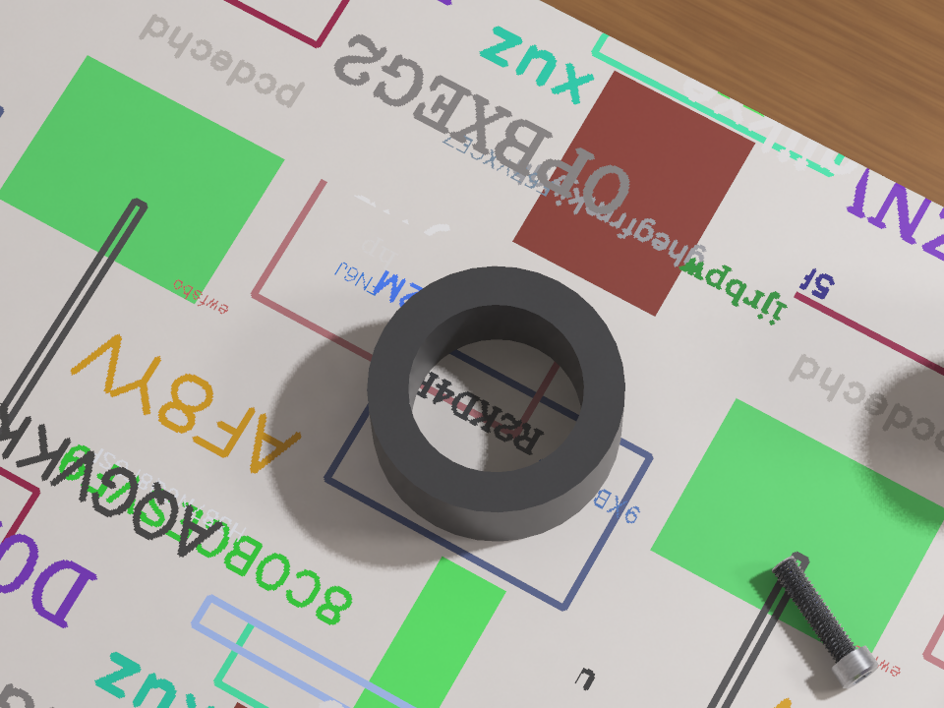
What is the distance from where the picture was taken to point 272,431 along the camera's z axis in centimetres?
148.8

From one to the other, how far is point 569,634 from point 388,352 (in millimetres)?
147

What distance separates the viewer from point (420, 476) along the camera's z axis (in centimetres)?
143.1

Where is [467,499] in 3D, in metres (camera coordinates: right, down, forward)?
(-0.002, 0.062, 1.428)

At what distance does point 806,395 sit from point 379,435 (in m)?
0.198

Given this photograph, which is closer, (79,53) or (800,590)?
(800,590)

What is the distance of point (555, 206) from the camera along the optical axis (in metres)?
1.520

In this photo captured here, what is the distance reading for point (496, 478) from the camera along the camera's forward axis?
1.430 m

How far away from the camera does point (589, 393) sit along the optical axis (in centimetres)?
144.2

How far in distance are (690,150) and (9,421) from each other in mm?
333

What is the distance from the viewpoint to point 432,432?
58.56 inches

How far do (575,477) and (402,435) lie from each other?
77mm

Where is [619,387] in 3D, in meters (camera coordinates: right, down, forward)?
(0.064, 0.015, 1.442)

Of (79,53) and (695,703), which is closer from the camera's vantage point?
(695,703)

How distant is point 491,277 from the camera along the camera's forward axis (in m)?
1.459

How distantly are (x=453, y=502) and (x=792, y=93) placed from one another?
1092mm

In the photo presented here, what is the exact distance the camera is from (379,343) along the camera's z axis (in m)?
1.450

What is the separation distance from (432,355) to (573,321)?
2.75 inches

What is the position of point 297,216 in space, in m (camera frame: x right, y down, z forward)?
(-0.080, -0.063, 1.520)

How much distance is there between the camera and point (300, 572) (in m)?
1.468
